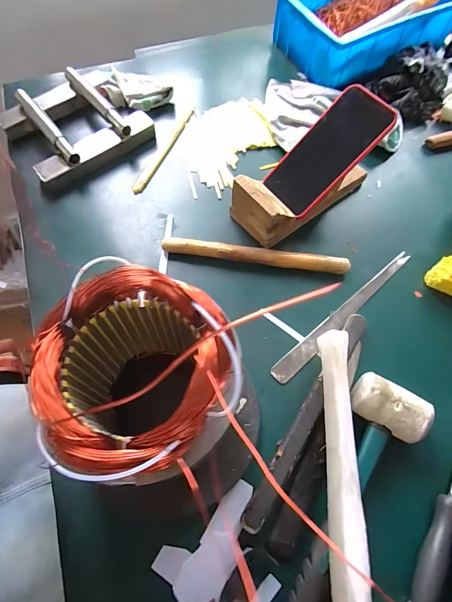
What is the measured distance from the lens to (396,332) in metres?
0.428

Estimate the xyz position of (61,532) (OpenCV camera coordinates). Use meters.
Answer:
(-0.191, 0.268, 0.353)

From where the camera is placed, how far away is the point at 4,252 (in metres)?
1.024

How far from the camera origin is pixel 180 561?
0.979 feet

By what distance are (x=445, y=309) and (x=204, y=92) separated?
56.0 centimetres

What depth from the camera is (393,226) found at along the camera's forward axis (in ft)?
1.635

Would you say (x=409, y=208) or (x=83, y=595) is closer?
(x=83, y=595)

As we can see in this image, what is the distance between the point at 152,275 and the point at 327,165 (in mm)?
322

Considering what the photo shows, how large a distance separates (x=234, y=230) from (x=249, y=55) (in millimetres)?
420

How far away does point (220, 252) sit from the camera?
445mm

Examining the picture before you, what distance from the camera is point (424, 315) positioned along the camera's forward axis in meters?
0.441

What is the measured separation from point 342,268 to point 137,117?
394 millimetres

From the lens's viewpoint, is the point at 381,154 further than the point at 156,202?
Yes

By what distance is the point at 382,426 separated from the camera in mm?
341

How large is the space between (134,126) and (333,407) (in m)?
0.492

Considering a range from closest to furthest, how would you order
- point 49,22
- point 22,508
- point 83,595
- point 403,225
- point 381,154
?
1. point 83,595
2. point 22,508
3. point 403,225
4. point 381,154
5. point 49,22

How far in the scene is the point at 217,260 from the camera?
0.449m

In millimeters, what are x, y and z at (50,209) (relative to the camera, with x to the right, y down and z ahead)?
(-264, -135, 478)

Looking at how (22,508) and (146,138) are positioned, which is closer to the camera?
(22,508)

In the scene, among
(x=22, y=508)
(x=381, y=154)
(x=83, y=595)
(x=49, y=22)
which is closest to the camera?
(x=83, y=595)

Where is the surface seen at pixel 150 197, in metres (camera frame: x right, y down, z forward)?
(-0.117, -0.154, 0.497)

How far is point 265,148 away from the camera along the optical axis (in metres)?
0.558

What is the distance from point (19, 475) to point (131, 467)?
38.1 cm
